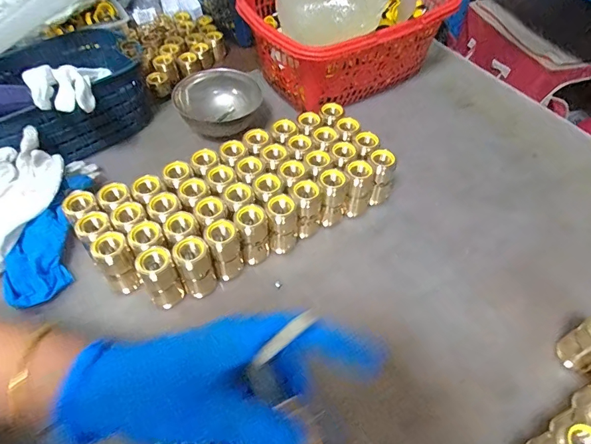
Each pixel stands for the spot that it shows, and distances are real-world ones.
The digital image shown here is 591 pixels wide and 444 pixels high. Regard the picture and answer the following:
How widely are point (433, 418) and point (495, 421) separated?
0.050 meters

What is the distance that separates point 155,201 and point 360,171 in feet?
0.698

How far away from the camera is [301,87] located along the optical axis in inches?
22.20

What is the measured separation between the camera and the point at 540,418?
34.0cm

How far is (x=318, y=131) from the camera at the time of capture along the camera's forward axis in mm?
476

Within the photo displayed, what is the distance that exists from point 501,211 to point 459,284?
0.111 meters

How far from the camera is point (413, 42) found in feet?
1.834

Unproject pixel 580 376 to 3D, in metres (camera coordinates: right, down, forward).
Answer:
(0.254, 0.137, 0.371)

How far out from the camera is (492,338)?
1.273ft

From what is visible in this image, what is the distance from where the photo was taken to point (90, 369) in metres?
0.224

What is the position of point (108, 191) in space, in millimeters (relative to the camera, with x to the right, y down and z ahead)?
(-189, -30, 420)

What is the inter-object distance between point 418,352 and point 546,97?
3.624 feet

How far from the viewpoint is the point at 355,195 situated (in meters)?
0.439

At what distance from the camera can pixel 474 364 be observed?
0.376 metres

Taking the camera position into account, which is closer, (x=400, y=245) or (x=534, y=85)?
(x=400, y=245)

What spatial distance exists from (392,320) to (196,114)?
364mm

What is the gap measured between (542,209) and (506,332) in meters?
0.163

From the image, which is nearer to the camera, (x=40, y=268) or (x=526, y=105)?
(x=40, y=268)

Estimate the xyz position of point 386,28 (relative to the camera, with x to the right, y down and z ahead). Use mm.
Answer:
(117, -246, 532)

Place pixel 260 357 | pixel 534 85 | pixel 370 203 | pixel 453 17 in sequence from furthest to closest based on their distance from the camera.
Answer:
pixel 453 17 → pixel 534 85 → pixel 370 203 → pixel 260 357

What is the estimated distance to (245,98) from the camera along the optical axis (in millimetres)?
570

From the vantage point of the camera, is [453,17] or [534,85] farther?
[453,17]

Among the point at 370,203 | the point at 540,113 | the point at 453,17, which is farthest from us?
the point at 453,17
